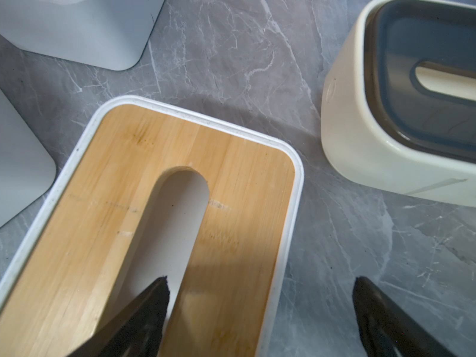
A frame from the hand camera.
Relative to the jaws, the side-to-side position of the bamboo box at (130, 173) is 7 cm to the left.
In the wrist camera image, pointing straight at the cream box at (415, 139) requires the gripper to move up.
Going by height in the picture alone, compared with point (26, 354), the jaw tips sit higher.
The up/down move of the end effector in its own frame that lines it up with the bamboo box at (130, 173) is 4 cm up.
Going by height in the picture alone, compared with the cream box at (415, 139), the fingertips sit lower.
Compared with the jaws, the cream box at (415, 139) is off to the right.
